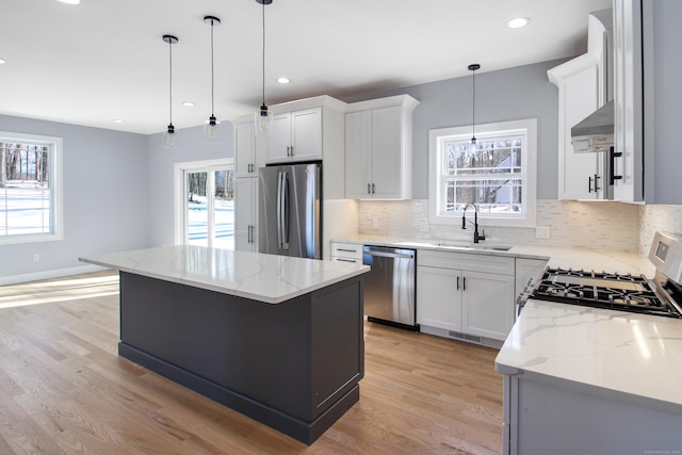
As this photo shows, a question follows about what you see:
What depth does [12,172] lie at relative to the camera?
5828 mm

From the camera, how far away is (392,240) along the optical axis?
4.00 meters

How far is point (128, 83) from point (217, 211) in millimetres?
2849

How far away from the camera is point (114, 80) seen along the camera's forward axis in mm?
4074

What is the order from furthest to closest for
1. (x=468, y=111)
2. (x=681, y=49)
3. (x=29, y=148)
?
(x=29, y=148), (x=468, y=111), (x=681, y=49)

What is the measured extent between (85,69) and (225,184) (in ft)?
9.63

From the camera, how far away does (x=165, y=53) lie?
3.35 metres

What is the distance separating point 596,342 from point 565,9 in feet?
8.03

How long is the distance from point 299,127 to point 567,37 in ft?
8.61

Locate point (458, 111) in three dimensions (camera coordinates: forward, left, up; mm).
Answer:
(3922, -1242, 1225)

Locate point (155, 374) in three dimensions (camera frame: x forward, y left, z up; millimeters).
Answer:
(2840, 1420, -1123)

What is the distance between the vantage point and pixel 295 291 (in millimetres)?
1801

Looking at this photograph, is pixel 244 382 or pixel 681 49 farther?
pixel 244 382

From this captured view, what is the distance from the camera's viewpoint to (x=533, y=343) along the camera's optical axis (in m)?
1.14

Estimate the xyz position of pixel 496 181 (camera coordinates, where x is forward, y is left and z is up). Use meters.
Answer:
(3.86, -1.61, 0.48)

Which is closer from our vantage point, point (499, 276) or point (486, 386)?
point (486, 386)

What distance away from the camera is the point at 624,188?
135 cm

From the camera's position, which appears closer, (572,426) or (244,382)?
(572,426)

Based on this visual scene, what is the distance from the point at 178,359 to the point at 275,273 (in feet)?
3.76

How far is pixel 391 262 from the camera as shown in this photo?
373 cm

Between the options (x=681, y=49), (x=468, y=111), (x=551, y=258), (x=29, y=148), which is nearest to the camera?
(x=681, y=49)

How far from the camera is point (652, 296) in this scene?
160cm

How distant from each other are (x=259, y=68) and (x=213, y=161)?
304cm
